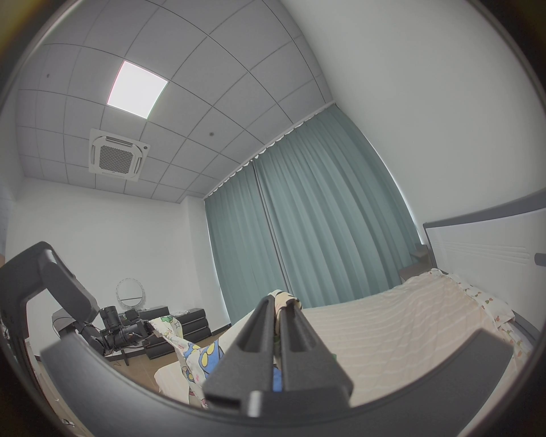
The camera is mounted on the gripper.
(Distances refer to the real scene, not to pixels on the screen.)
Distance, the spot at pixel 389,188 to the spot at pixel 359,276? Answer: About 3.5 ft
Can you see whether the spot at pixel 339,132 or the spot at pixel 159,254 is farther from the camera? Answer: The spot at pixel 159,254
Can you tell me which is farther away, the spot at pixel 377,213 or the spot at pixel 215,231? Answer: The spot at pixel 215,231
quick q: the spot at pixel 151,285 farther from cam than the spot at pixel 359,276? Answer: Yes
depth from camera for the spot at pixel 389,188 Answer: About 4.6 ft
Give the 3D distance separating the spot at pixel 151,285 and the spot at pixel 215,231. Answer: About 5.4 ft
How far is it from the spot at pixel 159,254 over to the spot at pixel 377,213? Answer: About 11.8 ft
